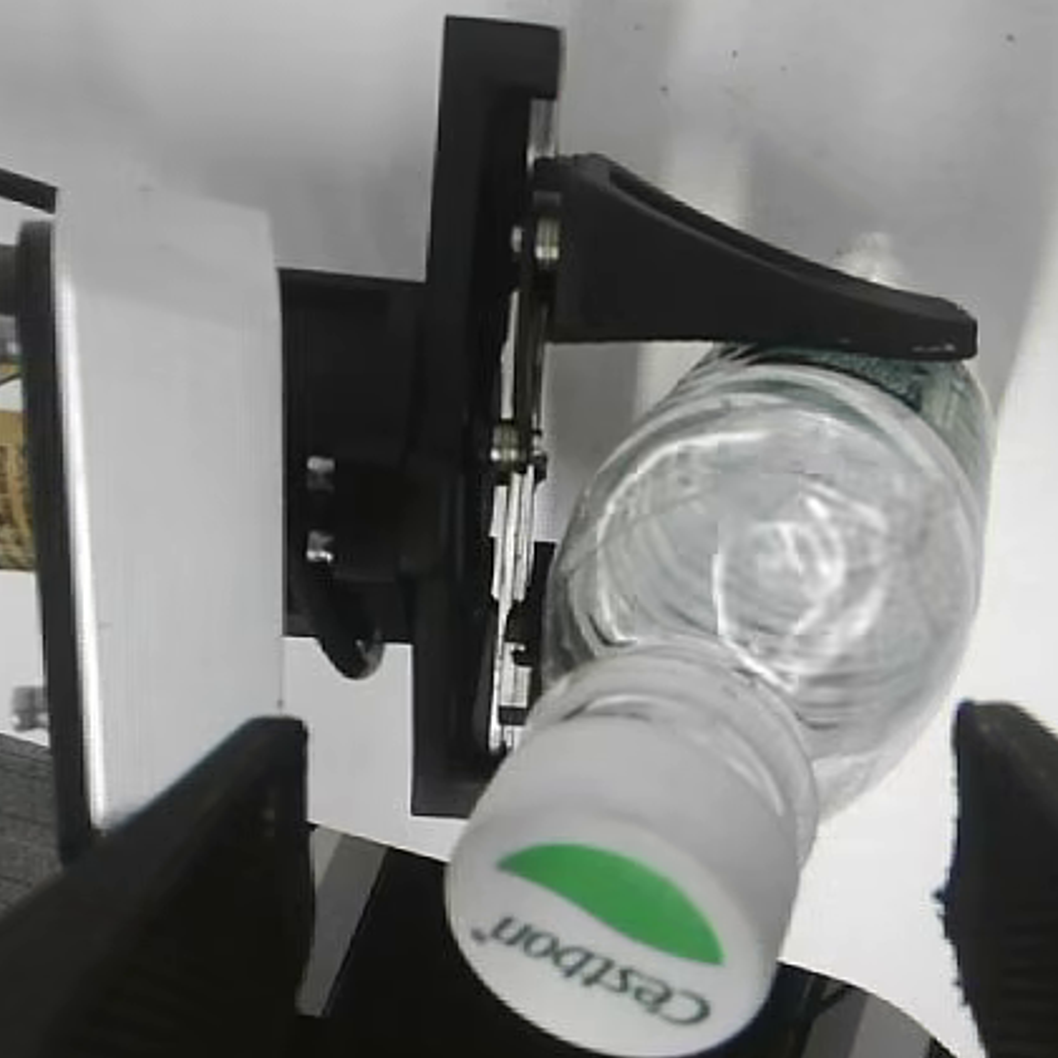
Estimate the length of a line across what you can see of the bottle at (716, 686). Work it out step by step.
Actual size: about 5.2 cm
Endpoints: (547, 628), (902, 750)
Size in pixels = sqrt((902 - 547)^2 + (750 - 628)^2) = 375 px
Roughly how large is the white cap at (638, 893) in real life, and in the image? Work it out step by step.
Actual size: about 3.2 cm
Endpoints: (471, 820), (776, 954)
Size in pixels = sqrt((776 - 471)^2 + (954 - 820)^2) = 333 px
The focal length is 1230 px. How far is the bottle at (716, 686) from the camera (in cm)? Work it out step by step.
Distance = focal length * actual size / size in pixels = 1230 * 5.2 / 375 = 17.1 cm
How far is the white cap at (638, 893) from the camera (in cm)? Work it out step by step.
Distance = focal length * actual size / size in pixels = 1230 * 3.2 / 333 = 11.8 cm
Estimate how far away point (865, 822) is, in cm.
30.9
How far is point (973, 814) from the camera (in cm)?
11.1
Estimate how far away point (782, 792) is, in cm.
12.2
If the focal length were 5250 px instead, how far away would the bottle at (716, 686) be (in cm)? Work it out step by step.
Distance = focal length * actual size / size in pixels = 5250 * 5.2 / 375 = 72.8 cm
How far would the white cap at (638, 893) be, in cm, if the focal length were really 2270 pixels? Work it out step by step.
Distance = focal length * actual size / size in pixels = 2270 * 3.2 / 333 = 21.8 cm
